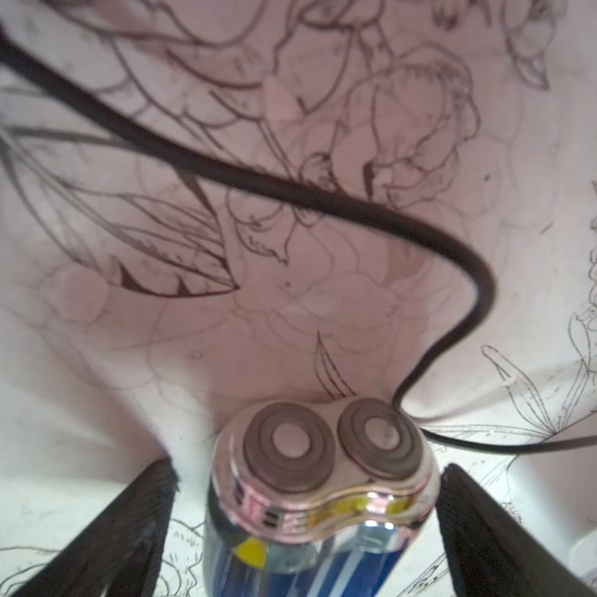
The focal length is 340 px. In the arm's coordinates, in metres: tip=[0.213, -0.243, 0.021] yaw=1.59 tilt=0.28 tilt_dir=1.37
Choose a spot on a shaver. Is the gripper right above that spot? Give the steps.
Shaver: pixel (326, 448)
Spot straight below the gripper: (308, 482)
Offset right in the picture ≈ 0.001 m
Offset up in the picture ≈ 0.024 m
Picture right, in the arm's axes = (cos(yaw), sin(yaw)) = (cos(1.59), sin(1.59)) = (-0.019, 1.000)
Picture up, in the arm's axes = (-sin(yaw), cos(yaw)) = (-1.000, -0.019)
Move = offset right × picture right + offset up × picture up = 0.001 × (-0.019, 1.000) + 0.024 × (-1.000, -0.019) = (-0.024, 0.001) m
New position = tip + move = (0.213, -0.243) + (-0.024, 0.001) = (0.189, -0.242) m
Length of the move = √((-0.024)² + 0.001²) = 0.024 m
Lined up (within 0.02 m)? 0.024 ≥ 0.02, so no
